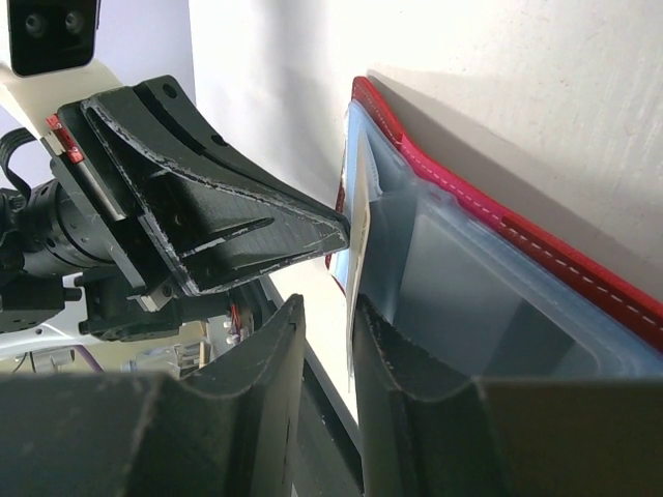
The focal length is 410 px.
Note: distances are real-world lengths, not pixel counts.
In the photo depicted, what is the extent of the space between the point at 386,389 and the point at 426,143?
0.103m

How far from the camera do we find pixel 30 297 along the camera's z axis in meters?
0.249

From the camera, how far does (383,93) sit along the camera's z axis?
0.165 m

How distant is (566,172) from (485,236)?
2.5 centimetres

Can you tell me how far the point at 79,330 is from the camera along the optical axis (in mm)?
371

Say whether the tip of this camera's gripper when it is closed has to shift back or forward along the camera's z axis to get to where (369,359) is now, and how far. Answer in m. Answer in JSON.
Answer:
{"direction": "back", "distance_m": 0.064}

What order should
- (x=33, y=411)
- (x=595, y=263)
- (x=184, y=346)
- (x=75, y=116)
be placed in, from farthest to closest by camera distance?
(x=184, y=346) → (x=75, y=116) → (x=595, y=263) → (x=33, y=411)

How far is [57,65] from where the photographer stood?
0.176m

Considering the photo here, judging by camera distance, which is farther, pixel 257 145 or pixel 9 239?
pixel 257 145

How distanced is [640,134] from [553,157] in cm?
2.0

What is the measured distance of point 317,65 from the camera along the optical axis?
21.3 cm

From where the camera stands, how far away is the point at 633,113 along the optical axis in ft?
0.278

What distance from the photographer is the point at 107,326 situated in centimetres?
37.6

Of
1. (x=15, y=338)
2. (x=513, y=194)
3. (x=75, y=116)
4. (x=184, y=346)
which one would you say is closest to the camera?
(x=513, y=194)

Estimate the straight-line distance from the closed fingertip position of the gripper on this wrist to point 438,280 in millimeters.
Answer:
43

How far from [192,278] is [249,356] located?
0.382 feet

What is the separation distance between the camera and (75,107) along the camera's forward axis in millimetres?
163

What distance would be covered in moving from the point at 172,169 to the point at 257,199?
37 mm

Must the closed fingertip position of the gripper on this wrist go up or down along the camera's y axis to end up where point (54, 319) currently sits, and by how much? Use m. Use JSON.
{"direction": "down", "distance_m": 0.042}

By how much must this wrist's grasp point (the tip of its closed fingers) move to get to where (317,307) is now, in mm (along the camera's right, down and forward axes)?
(-8, 16, 110)

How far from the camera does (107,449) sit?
0.098ft

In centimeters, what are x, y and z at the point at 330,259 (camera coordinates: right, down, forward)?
(-0.1, 0.3, 22.1)

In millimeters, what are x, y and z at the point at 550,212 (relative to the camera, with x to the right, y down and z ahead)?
(57, -11, 104)

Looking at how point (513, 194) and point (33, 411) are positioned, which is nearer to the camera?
point (33, 411)

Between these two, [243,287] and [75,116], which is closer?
[75,116]

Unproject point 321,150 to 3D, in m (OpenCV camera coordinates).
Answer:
(-0.006, -0.057, 0.223)

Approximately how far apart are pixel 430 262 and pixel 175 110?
13.8cm
